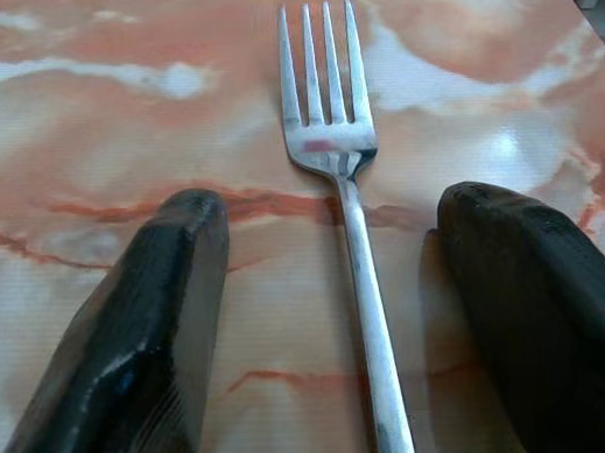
between the spot at pixel (224, 179) and the spot at pixel (370, 54) which is further from camera The spot at pixel (370, 54).
Between the spot at pixel (356, 292) and the spot at pixel (25, 105), how much farther out is the latter? 0.036 meters.
Let me know the depth of the spot at pixel (42, 103). 0.133 meters.
